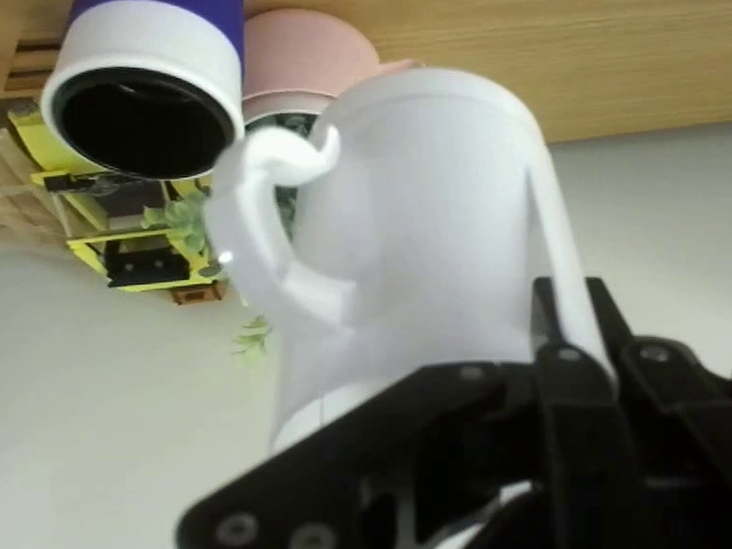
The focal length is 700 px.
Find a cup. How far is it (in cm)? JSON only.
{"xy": [139, 100], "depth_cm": 34.8}
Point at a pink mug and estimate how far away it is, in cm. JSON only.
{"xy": [309, 57], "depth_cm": 45.9}
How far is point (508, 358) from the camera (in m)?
0.136
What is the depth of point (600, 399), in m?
0.107
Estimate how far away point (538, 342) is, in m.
0.145
